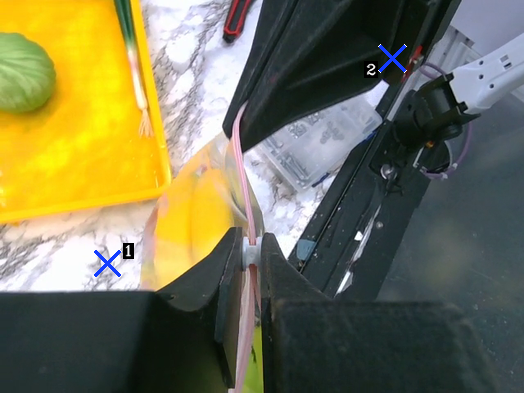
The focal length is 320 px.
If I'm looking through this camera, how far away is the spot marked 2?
roughly 14.8 centimeters

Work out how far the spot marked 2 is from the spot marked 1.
roughly 41.6 centimeters

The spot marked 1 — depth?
roughly 42.7 centimeters

